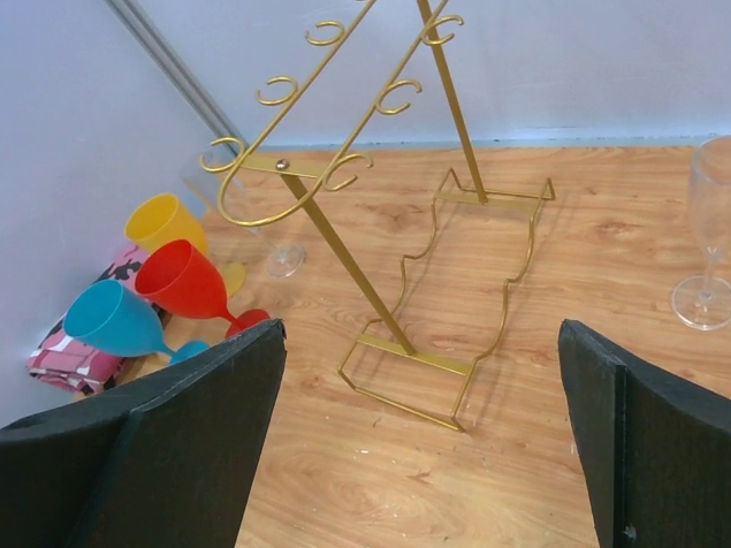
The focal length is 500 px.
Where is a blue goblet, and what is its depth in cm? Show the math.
Location: (109, 318)
Endpoints: (119, 355), (152, 308)
Size in pixels = √((152 − 119)² + (355 − 308)²) = 57 px
Physical size ≈ 6.6 cm
Distance = focal length × physical size ÷ size in pixels = 500 × 6.6 ÷ 57 = 57.9 cm
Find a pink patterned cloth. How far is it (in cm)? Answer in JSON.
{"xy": [73, 366], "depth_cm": 70.0}
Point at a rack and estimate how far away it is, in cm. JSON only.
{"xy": [292, 174], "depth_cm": 33.0}
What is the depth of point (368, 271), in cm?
71.1
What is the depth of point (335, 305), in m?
0.69
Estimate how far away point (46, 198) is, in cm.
74.6
